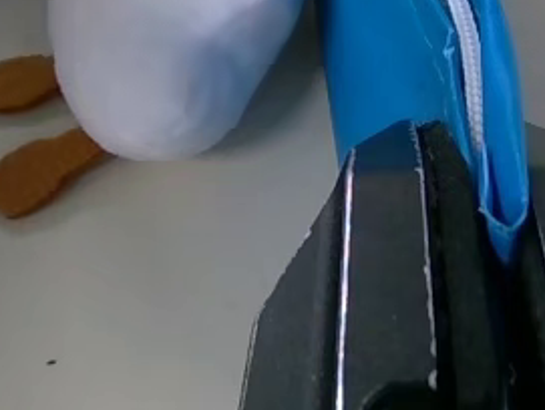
Input: The spot at (137, 89) is how far from the camera?
Output: 6.6 inches
Input: The spot at (93, 89) is how far from the camera?
Output: 6.7 inches
Input: The spot at (133, 153) is how far from the camera?
Output: 7.0 inches
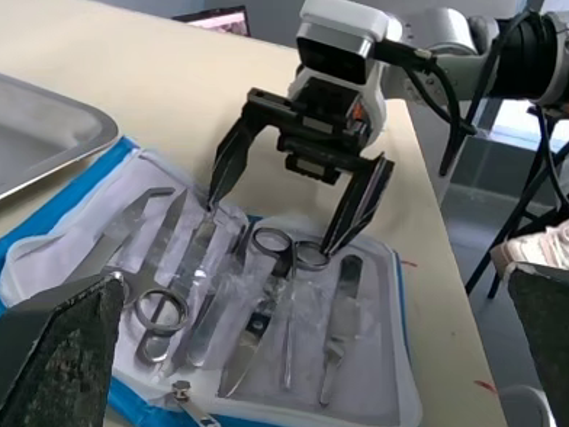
Input: The spot at (97, 392) is how far from the camera?
Output: 3.3 inches
Input: The spot at (128, 185) is how far from the camera?
Output: 12.1 inches
Input: The spot at (231, 414) is how far from the camera?
Output: 8.0 inches
